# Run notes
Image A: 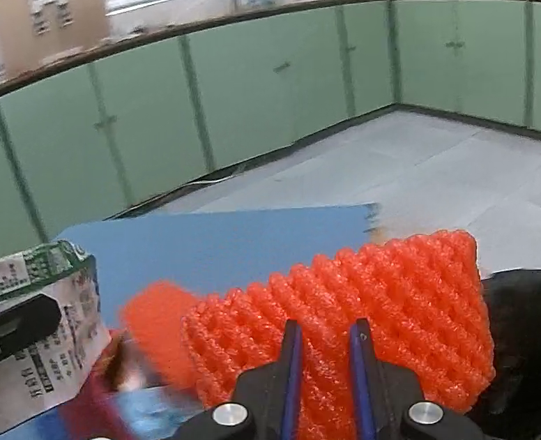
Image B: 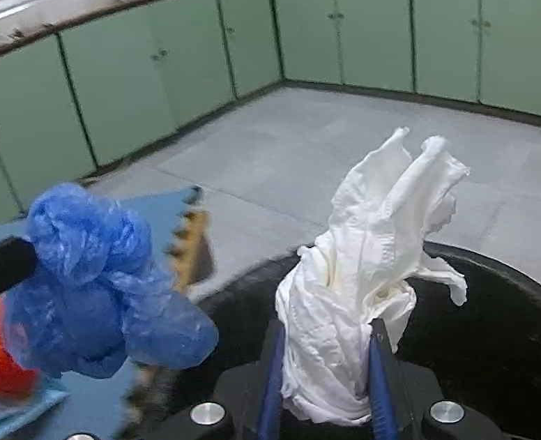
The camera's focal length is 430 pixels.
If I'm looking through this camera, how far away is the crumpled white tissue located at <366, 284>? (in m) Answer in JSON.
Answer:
{"estimate_m": 0.13}
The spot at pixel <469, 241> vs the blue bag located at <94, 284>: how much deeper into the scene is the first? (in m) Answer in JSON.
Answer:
{"estimate_m": 0.99}
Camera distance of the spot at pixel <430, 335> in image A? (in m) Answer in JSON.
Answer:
{"estimate_m": 0.12}
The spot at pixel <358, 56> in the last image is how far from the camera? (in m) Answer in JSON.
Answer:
{"estimate_m": 2.25}
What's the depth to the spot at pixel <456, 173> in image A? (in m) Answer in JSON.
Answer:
{"estimate_m": 1.76}
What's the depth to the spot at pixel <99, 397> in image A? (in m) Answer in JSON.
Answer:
{"estimate_m": 0.27}
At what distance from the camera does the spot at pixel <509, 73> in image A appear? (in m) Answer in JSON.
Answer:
{"estimate_m": 1.91}
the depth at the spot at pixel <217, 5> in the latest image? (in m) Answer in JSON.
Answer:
{"estimate_m": 2.17}
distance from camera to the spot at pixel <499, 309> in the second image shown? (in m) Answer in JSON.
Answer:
{"estimate_m": 0.32}
